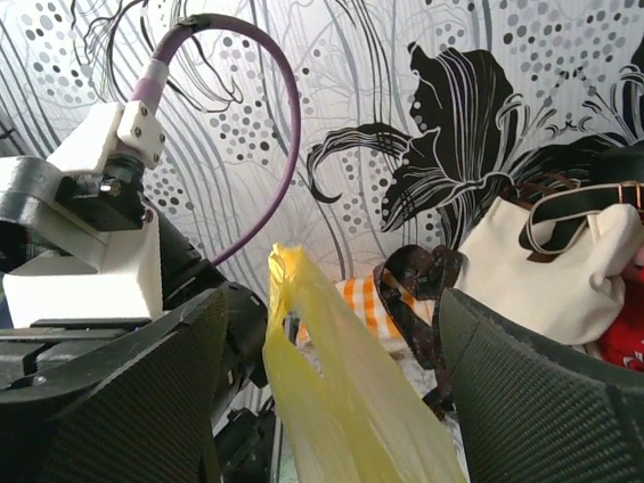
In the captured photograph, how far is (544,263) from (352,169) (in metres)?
0.335

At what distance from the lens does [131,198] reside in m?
0.245

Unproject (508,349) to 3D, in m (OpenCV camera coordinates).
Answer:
(0.038, 0.022, 0.089)

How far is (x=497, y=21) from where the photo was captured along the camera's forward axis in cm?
60.3

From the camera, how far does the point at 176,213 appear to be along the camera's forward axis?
2.619ft

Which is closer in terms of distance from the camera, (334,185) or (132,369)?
(132,369)

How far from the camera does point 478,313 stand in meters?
0.112

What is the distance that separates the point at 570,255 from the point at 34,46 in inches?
32.04

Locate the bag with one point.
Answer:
[331, 417]

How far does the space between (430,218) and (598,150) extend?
0.982ft

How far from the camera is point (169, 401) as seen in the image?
9.8 cm

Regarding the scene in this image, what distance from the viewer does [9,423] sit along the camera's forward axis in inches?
2.02

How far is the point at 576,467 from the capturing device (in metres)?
0.066

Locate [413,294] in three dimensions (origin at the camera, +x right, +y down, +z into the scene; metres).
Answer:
(0.160, 0.093, 0.776)

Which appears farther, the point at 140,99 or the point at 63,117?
the point at 63,117

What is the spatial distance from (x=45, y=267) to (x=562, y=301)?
0.565m

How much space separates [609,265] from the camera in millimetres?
541

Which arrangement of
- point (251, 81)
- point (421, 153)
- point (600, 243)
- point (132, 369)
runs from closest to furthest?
point (132, 369) < point (600, 243) < point (251, 81) < point (421, 153)
